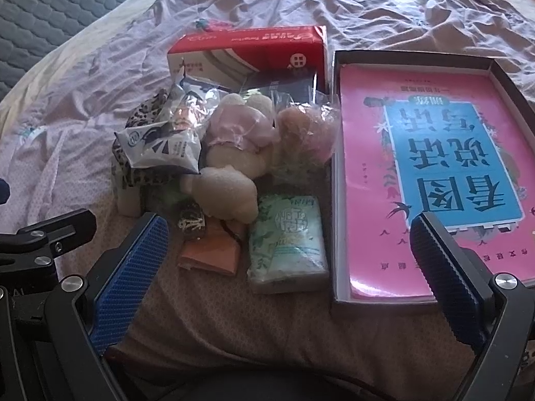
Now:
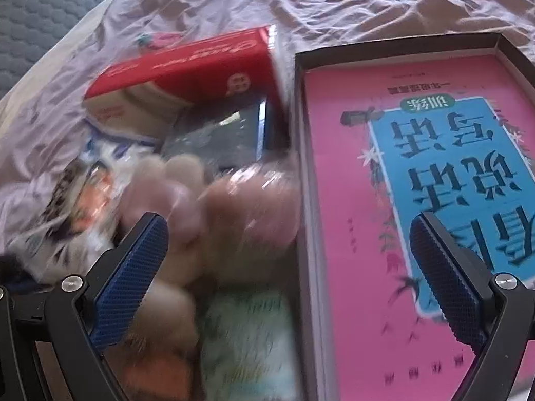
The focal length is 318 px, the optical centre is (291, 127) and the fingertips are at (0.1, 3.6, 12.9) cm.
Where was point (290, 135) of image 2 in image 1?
[331, 101]
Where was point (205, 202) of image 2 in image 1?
[281, 118]
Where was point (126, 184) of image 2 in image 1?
[214, 108]
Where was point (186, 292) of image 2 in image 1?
[253, 182]
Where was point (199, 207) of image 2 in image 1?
[274, 124]
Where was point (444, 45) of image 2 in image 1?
[448, 62]
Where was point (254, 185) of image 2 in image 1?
[314, 112]
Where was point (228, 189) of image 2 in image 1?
[299, 111]
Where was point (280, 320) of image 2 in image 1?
[313, 212]
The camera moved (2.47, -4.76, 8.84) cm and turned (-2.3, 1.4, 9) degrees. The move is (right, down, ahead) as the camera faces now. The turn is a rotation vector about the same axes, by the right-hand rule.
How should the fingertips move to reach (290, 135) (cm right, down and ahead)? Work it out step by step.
In image 1: (331, 101)
Lens distortion: small
Corrected for the turn = (331, 101) rotated by (2.3, -1.4, -9) degrees = (318, 83)
Parallax in y = 83 - 135 = -52 px
Pixels from centre = 83 - 127 = -44 px
Depth = (focal length * move down - pixels from centre * move ahead) / parallax = (318 * (-4.76) - (-44) * 8.84) / (-52) = (-1513.68 - (-388.96)) / (-52) = -1124.72 / (-52) = 21.6 cm
Right of the camera = (x - centre x) * depth / focal length = (290 - 291) * 21.6 / 318 = -0.1 cm
Down from the camera = (y - centre y) * depth / focal length = (135 - 127) * 21.6 / 318 = 0.5 cm
From the fingertips = (right, down, depth) - fingertips = (-0.1, 0.5, 21.6) - (0.1, 3.6, 12.9) = (-0.2, -3.1, 8.7) cm
Between the fingers? no
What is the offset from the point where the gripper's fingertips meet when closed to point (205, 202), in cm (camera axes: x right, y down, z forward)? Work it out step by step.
In image 1: (281, 118)
Lens distortion: small
Corrected for the turn = (281, 118) rotated by (2.3, -1.4, -9) degrees = (271, 108)
Parallax in y = 108 - 202 = -94 px
Pixels from centre = 108 - 127 = -19 px
Depth = (focal length * move down - pixels from centre * move ahead) / parallax = (318 * (-4.76) - (-19) * 8.84) / (-94) = (-1513.68 - (-167.96)) / (-94) = -1345.72 / (-94) = 14.3 cm
Right of the camera: about -4.1 cm
Down from the camera: about 3.5 cm
From the fingertips = (right, down, depth) - fingertips = (-4.1, 3.5, 14.3) - (0.1, 3.6, 12.9) = (-4.2, -0.1, 1.4) cm
Between the fingers? maybe
